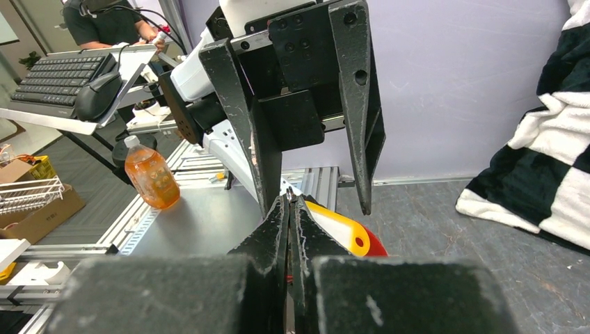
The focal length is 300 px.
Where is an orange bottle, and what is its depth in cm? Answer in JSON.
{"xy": [148, 172], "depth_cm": 73.1}
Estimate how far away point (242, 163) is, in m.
0.499
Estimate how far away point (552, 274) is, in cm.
46.9
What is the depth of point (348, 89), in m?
0.178
